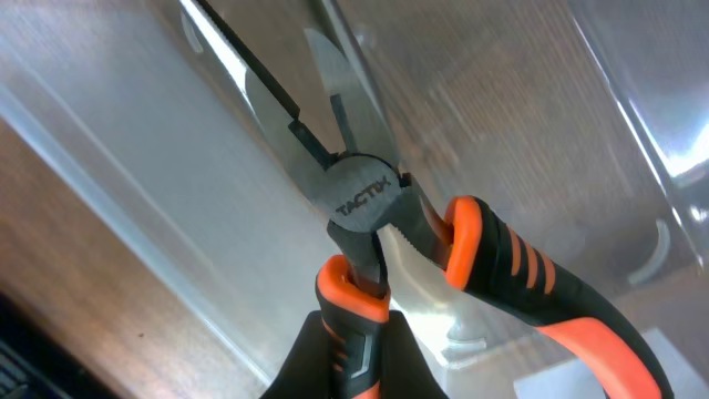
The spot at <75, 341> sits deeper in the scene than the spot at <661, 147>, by 13 centimetres.
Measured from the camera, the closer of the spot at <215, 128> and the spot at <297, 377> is the spot at <297, 377>.
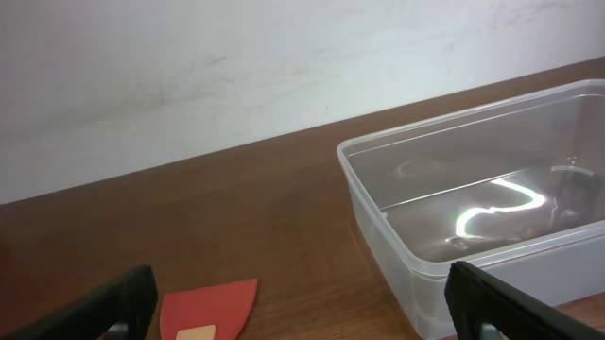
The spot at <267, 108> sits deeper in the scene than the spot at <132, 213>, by 12 centimetres.
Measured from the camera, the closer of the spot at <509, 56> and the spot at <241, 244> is the spot at <241, 244>.
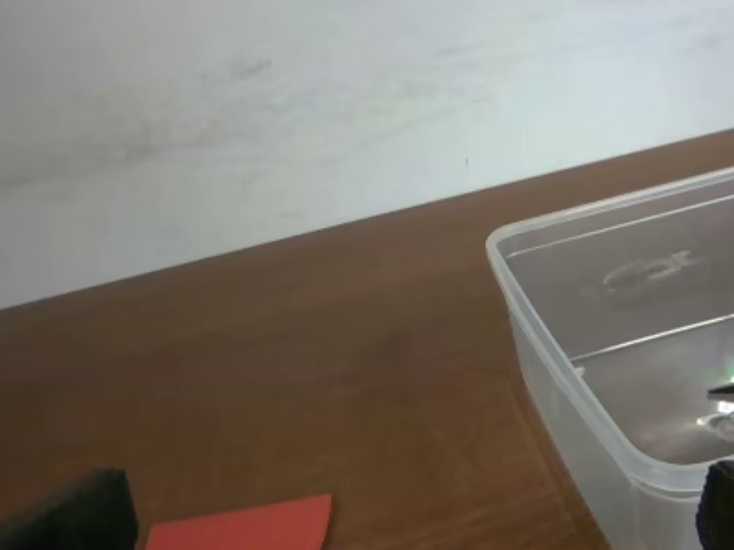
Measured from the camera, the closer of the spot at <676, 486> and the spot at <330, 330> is the spot at <676, 486>.
